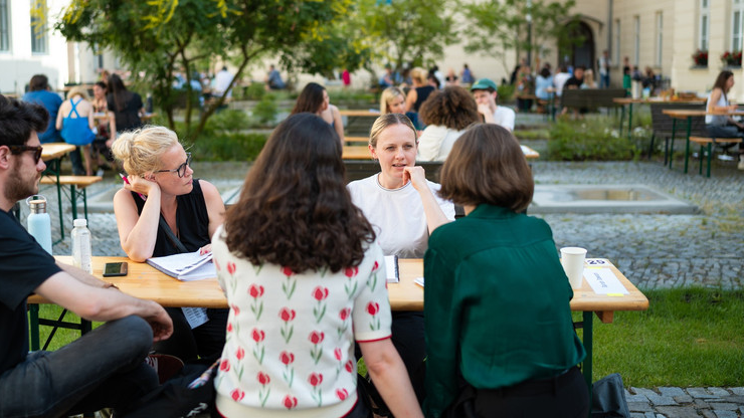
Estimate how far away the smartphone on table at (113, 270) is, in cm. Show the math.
Endpoints: (103, 270), (128, 268)
Physical size ≈ 9.7 cm
Apparent size = √((128 − 103)² + (270 − 268)²) = 25 px
Focal length ≈ 840 px
Distance from the camera = focal length × physical size ÷ apparent size = 840 × 9.7 ÷ 25 = 325.9 cm
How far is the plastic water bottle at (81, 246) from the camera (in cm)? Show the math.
Endpoints: (84, 218), (85, 272)
Physical size ≈ 21.1 cm
Apparent size = √((85 − 84)² + (272 − 218)²) = 54 px
Distance from the camera = focal length × physical size ÷ apparent size = 840 × 21.1 ÷ 54 = 328.2 cm
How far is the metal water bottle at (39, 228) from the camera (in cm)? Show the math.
Endpoints: (41, 195), (44, 249)
Physical size ≈ 21.5 cm
Apparent size = √((44 − 41)² + (249 − 195)²) = 54 px
Distance from the camera = focal length × physical size ÷ apparent size = 840 × 21.5 ÷ 54 = 334.4 cm
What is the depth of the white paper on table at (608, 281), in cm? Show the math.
Endpoints: (584, 269), (628, 293)
Physical size ≈ 18.7 cm
Apparent size = √((628 − 584)² + (293 − 269)²) = 50 px
Distance from the camera = focal length × physical size ÷ apparent size = 840 × 18.7 ÷ 50 = 314.2 cm
